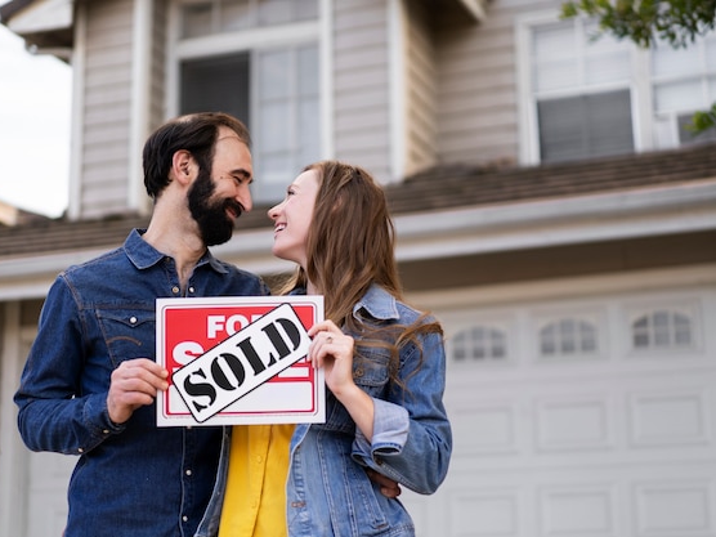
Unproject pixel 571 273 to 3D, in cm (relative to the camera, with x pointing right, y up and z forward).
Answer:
(148, -4, 801)

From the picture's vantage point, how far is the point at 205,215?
3192 mm

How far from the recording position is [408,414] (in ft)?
9.10

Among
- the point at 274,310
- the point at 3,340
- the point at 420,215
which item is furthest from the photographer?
the point at 3,340

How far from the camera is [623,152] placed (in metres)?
9.60

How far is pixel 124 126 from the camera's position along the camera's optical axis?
1040 cm

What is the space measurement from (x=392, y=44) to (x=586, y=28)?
1.71m

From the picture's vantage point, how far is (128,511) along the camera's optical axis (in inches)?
115

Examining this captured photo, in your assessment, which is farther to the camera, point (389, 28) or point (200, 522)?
point (389, 28)

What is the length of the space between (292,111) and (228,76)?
77 cm

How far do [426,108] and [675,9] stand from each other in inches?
178

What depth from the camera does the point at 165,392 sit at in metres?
2.72

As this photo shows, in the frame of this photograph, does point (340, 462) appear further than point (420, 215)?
No

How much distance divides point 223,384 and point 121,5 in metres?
8.58

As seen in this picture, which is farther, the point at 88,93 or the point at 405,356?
the point at 88,93

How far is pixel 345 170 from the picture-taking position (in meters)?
3.07

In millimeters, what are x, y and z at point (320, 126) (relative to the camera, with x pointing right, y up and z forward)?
(-333, 1241, 10143)

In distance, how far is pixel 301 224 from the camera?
3.01 m

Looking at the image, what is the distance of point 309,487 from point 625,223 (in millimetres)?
5021

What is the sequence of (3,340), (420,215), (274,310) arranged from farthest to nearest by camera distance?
1. (3,340)
2. (420,215)
3. (274,310)

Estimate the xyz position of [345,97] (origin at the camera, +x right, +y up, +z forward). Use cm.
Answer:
(-10, 146, 984)

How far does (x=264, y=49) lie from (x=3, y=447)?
4.10 meters

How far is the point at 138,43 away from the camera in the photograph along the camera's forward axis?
1043 cm
